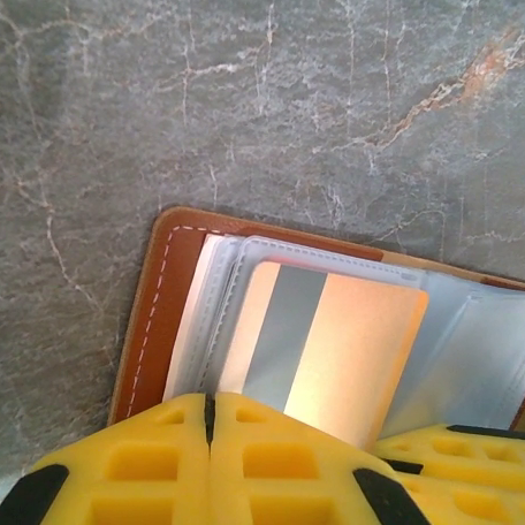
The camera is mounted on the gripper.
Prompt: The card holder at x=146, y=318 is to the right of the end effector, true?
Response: no

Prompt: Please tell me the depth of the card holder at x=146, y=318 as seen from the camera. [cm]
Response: around 8.7 cm

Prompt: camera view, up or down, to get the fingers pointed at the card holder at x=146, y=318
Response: up

